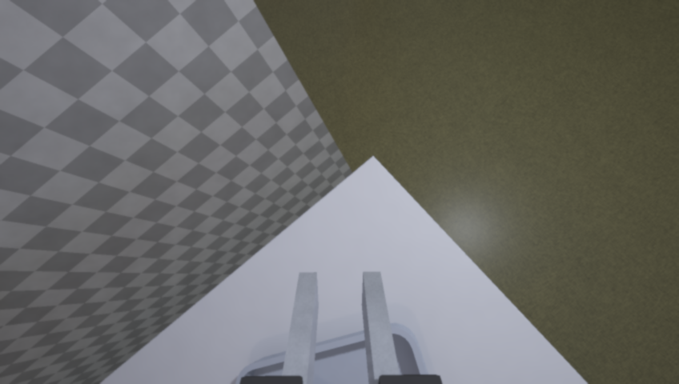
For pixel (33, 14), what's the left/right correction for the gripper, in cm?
32.6 centimetres left.

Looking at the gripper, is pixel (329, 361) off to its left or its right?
Left.

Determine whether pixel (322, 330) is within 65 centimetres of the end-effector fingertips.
Yes.

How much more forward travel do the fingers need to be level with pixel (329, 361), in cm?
14.1 centimetres.

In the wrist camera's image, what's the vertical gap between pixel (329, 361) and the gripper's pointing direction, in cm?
26.9 centimetres down.

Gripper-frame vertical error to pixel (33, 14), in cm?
12.6 centimetres up.

